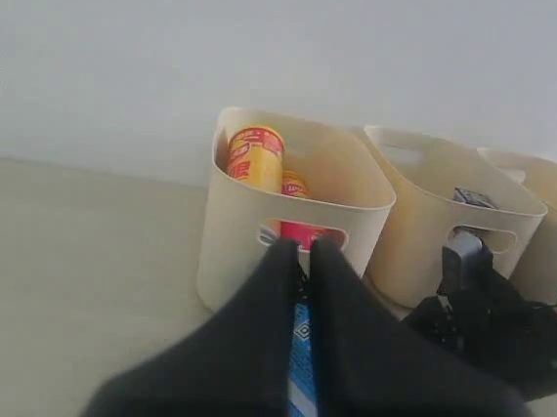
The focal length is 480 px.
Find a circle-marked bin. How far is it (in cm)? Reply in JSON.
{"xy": [353, 196], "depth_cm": 56.0}
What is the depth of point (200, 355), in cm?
6.5
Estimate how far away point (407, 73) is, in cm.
67.2
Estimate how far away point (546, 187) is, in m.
0.77
